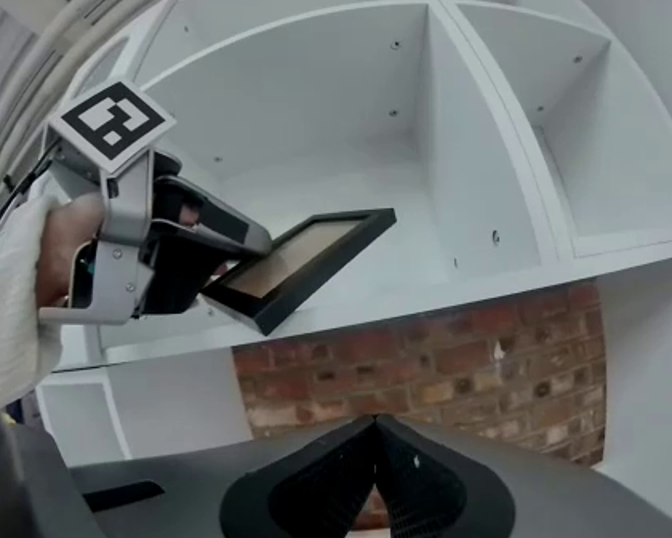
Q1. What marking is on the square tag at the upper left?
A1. A black and white blocky code pattern

Q2. What is the distance between the camera and pixel (504, 305)? Measure in cm. Tell me briefly.
A2. Somewhere near 38.6 cm.

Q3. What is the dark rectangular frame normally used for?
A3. Displaying a picture or photo

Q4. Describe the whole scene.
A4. A hand-held gripper holds a dark rectangular frame in front of an empty white shelving unit. Below the shelves is a section of reddish-brown brickwork, and the black jaws of another gripper are at the bottom of the view. The wide-angle lens makes the shelves look curved.

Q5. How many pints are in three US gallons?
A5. There are 24 US pints in three US gallons.

